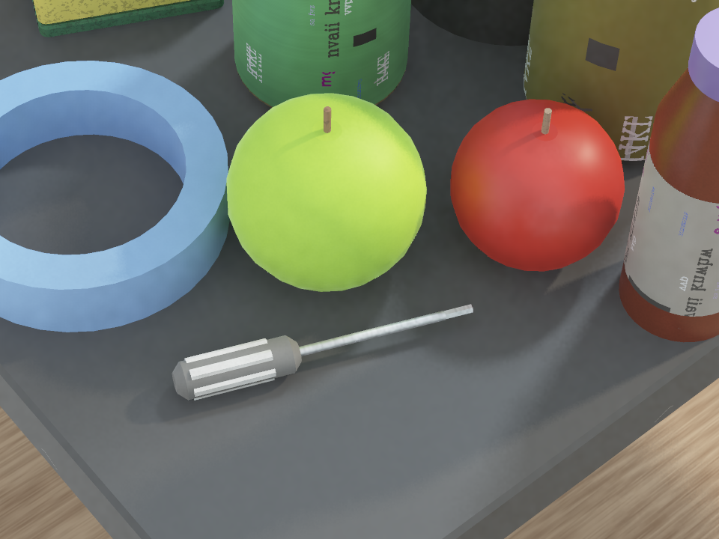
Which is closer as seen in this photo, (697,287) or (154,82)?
(697,287)

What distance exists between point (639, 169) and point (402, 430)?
146mm

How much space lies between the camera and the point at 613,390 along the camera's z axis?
2.070 feet

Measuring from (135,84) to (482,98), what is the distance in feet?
0.432

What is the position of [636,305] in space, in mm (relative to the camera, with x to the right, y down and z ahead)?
(95, 12, 642)

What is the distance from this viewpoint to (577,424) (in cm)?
62.2

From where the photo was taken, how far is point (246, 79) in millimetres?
703

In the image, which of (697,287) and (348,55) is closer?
(697,287)

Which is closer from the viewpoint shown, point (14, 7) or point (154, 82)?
point (154, 82)

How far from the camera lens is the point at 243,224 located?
2.046 ft

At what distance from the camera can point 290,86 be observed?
0.687 m

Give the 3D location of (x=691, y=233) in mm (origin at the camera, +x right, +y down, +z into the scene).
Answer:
(106, -11, 599)

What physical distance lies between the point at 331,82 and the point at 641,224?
13.3 centimetres

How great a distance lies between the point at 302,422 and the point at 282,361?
0.021m

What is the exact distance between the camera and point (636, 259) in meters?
0.629

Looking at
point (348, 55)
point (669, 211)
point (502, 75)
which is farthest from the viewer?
point (502, 75)

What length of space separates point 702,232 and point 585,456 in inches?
3.43

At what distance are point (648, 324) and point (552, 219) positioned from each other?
0.177 feet

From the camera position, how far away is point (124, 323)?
64.2 centimetres

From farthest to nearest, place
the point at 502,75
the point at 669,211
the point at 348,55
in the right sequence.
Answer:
the point at 502,75
the point at 348,55
the point at 669,211

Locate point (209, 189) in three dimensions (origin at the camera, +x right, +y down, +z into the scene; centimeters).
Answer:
(-5.2, -2.8, 65.0)

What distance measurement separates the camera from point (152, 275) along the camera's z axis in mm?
630

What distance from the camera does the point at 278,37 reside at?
26.35 inches
